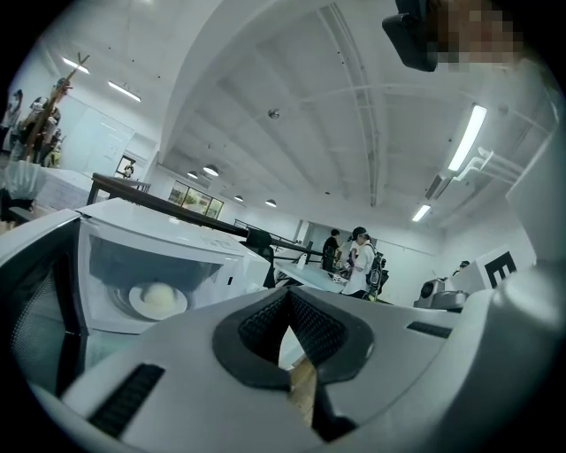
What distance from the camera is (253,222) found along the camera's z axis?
644.5 centimetres

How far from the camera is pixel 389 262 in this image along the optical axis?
405.8 cm

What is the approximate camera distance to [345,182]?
4387 millimetres

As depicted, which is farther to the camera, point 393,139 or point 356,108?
point 393,139

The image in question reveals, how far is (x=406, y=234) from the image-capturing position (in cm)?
399.4

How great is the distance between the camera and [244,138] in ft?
11.546

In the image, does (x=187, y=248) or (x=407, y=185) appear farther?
(x=407, y=185)

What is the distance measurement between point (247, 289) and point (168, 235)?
231 mm

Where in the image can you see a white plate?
(134, 306)

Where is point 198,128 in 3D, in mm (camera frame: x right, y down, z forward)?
(-2673, -2942, 3194)

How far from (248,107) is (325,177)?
3.261 metres

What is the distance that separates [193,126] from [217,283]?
4.957 m

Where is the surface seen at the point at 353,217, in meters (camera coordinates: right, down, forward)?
(2.755, -0.262, 5.058)

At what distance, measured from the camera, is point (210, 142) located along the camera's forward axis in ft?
12.440

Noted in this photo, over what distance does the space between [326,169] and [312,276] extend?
11.918 feet

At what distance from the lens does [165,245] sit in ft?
0.660

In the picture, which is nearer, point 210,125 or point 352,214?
point 210,125

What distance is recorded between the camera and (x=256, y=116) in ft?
8.904
